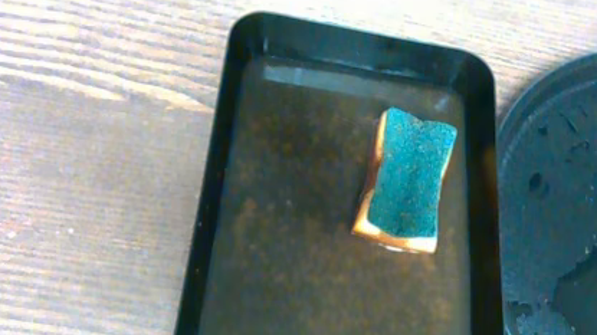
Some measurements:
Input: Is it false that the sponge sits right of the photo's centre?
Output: no
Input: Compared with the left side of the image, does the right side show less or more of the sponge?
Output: more
